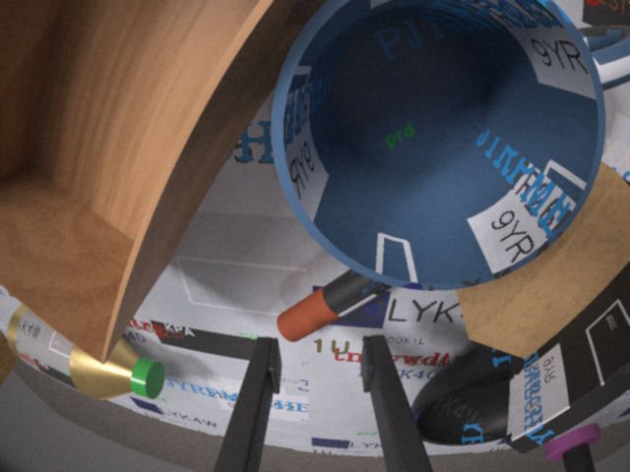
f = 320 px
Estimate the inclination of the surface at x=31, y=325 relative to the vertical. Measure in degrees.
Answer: 14
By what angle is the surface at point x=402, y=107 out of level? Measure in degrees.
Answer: 0
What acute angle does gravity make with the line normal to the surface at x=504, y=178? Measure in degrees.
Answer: 85
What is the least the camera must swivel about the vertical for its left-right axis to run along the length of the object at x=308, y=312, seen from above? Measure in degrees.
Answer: 46
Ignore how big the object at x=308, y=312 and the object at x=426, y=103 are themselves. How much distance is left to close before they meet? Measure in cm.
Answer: 3.9
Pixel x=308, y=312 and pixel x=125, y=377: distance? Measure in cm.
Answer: 15.2
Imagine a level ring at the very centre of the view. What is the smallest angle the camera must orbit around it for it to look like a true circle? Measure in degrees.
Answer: 35
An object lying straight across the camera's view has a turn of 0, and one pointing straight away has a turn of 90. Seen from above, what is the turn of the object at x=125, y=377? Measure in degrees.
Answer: 2
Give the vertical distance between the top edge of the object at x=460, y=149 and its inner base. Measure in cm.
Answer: 6.2
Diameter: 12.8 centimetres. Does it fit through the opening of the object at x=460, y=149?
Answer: No.
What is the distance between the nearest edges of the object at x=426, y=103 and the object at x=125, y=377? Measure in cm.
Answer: 19.1
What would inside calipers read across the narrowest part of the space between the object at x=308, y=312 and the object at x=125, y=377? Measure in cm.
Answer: 10.9
